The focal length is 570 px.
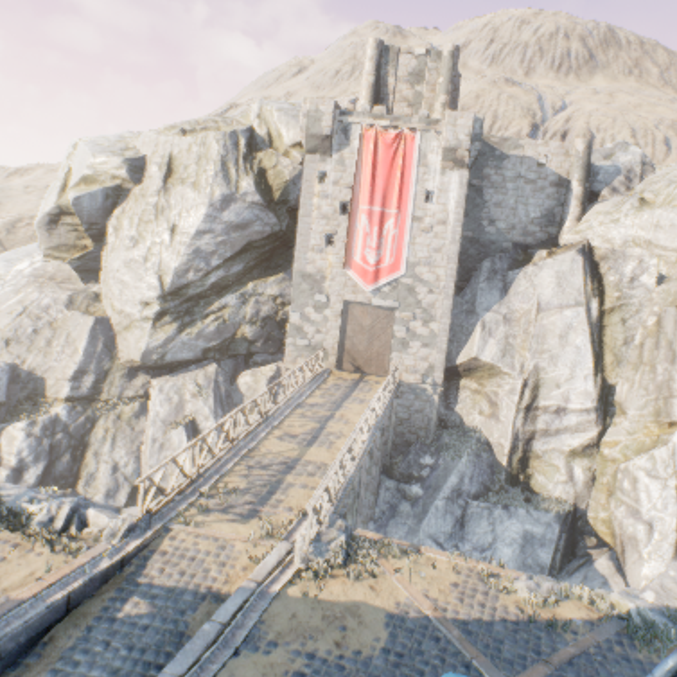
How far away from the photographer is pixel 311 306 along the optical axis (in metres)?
32.5

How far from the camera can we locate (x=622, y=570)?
889 inches

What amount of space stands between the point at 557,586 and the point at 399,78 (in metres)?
30.3

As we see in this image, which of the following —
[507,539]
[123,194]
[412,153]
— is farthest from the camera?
[123,194]

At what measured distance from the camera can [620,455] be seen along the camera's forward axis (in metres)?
25.0

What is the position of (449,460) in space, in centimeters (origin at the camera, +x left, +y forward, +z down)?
(-585, 2977, 613)

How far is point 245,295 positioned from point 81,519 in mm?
20010

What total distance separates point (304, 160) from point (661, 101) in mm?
63297

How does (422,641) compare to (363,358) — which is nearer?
(422,641)

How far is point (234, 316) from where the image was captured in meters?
34.3

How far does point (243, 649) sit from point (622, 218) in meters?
26.9

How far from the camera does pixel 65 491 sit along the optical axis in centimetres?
3197

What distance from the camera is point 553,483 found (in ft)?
88.7

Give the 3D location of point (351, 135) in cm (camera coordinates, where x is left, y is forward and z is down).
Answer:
(-77, 3050, -1115)

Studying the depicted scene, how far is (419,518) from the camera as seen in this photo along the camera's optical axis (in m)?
28.1

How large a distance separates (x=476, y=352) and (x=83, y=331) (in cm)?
2313

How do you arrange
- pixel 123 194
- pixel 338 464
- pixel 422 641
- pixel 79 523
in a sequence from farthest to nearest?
1. pixel 123 194
2. pixel 338 464
3. pixel 79 523
4. pixel 422 641

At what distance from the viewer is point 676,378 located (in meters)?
22.8

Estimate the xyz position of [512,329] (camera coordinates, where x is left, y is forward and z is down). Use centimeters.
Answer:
(-955, 3042, -57)

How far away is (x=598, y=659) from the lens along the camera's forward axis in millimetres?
11602

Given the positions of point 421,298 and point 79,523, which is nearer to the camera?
point 79,523

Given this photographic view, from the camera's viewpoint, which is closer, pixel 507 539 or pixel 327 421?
pixel 327 421

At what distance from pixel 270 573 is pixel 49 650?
4.23m
